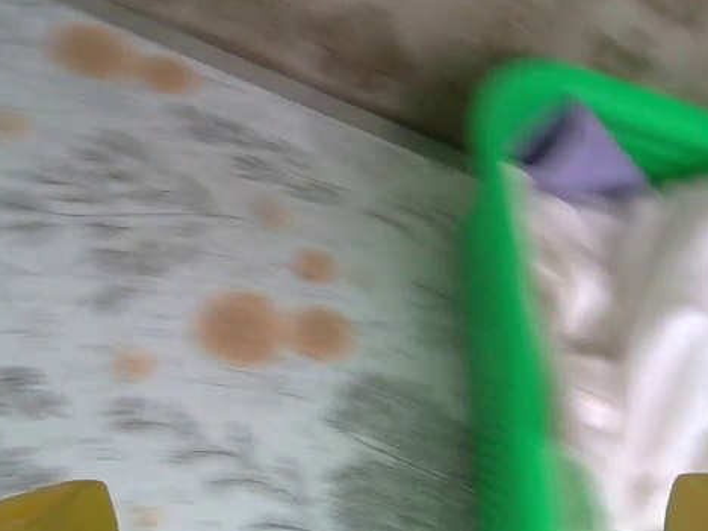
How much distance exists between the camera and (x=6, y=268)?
0.891ft

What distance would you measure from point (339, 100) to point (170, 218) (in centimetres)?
14.3

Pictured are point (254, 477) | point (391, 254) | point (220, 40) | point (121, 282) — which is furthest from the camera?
point (220, 40)

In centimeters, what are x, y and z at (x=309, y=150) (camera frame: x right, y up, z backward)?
(-2.6, 6.9, -35.9)

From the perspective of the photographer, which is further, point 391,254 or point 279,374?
point 391,254

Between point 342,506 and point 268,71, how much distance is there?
0.858 feet

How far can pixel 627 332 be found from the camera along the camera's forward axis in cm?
26.6

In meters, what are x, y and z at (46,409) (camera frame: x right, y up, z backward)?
(-0.130, -0.061, -0.251)

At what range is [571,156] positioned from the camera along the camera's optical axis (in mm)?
305

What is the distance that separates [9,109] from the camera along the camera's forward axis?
1.007 feet

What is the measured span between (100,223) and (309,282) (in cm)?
10.8

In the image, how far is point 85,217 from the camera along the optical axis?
0.294 meters

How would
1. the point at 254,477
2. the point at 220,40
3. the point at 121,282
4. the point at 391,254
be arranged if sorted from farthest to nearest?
the point at 220,40 > the point at 391,254 > the point at 121,282 > the point at 254,477

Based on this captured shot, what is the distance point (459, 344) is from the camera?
1.090 feet

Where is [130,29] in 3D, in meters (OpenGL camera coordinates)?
(-0.131, 0.139, -0.356)

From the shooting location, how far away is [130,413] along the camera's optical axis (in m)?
0.261

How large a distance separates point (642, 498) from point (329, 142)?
0.837ft

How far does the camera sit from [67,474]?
0.242 metres

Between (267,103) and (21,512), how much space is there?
0.313 m

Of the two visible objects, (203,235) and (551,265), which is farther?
(203,235)

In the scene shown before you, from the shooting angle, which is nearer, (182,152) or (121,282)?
(121,282)

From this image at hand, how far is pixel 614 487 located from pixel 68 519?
0.720 feet

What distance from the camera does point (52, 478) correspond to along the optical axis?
0.240 meters
